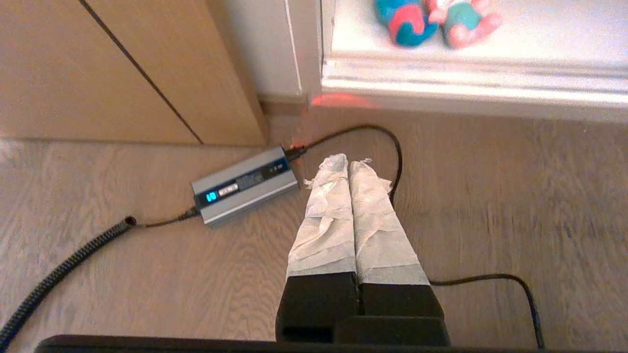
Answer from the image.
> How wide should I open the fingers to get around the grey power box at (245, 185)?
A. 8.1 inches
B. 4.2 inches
B. 4.2 inches
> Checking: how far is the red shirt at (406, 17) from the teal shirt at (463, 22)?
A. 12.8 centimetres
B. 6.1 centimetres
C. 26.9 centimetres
A. 12.8 centimetres
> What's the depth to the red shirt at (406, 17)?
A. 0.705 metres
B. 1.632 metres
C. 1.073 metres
A. 0.705 metres
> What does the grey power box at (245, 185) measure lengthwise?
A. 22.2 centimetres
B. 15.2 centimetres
A. 22.2 centimetres
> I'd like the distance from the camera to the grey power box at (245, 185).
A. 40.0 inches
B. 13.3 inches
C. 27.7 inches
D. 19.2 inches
C. 27.7 inches
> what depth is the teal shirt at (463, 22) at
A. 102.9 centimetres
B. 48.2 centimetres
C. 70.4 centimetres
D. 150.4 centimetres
C. 70.4 centimetres
